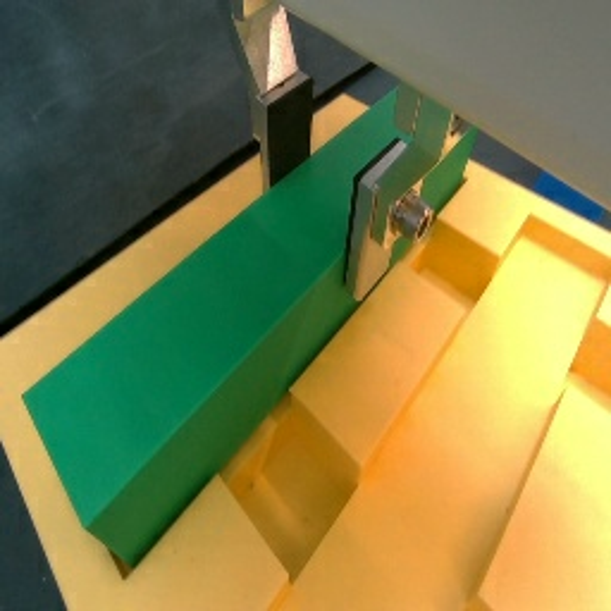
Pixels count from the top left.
Is the camera more than 6 centimeters away from the point at <590, 426>? yes
The point at <347, 542> closer than the point at <321, 58>? yes
depth from camera for the point at <411, 340>
[cm] The distance from the camera to the point at <411, 340> comes out to 14.5 centimeters.
What's the depth to the point at <177, 554>? [cm] The distance between the lens and the point at <177, 554> is 10.8 centimeters.
How far away from the viewer does the point at <538, 471> sit? [cm] Seen from the camera, the point at <538, 471> lies at a depth of 11.9 centimeters.
Work out how far the point at <445, 165> is from the camera's viewpoint. [cm] In this image, the depth of the point at <445, 165> is roughly 16.4 centimeters.
